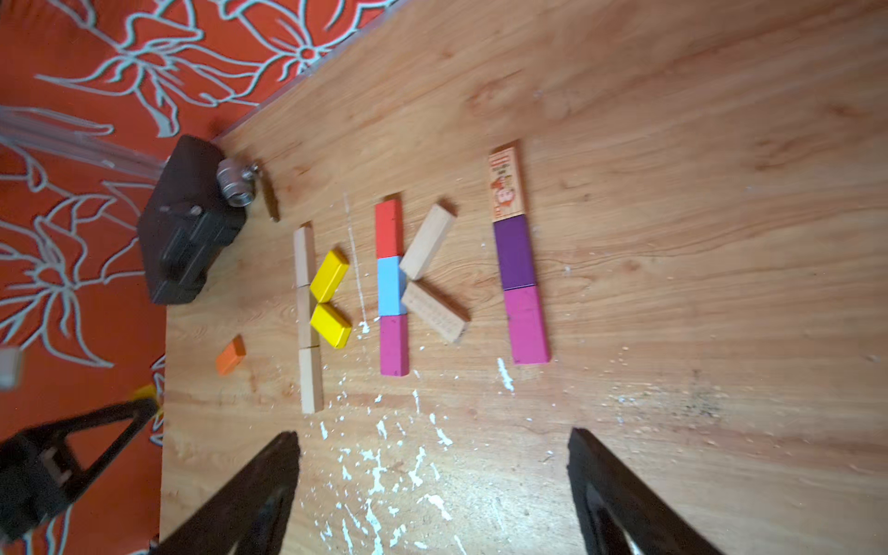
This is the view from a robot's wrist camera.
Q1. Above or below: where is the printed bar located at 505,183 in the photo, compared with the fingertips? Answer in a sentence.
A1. In the photo, the printed bar located at 505,183 is above the fingertips.

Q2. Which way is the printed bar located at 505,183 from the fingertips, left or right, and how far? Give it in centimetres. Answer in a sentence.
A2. The lateral move that lines the hand up with the printed bar located at 505,183 is 6.3cm right.

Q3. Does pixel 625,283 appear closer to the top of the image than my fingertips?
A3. Yes.

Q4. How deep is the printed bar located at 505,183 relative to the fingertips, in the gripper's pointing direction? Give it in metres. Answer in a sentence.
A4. In the pointing direction, the distance still to close between the jaws and the printed bar located at 505,183 is 0.228m.

